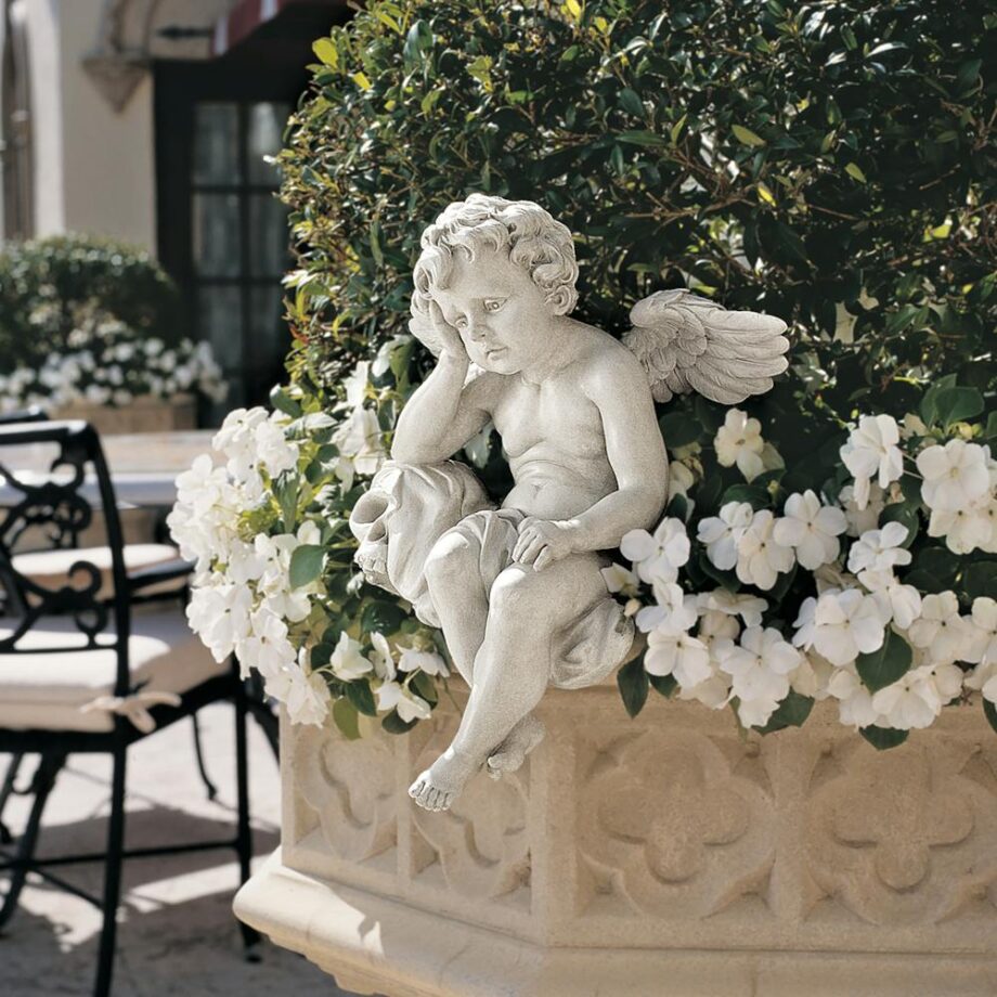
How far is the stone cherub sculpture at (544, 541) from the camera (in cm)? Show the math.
Edge pixels: (676, 289), (432, 813)
Actual size ≈ 37.1 cm
Size in pixels = √((676 - 432)² + (813 - 289)²) = 578 px
Focal length ≈ 2420 px
Distance from the camera = focal length × actual size / size in pixels = 2420 × 37.1 / 578 = 155.3 cm
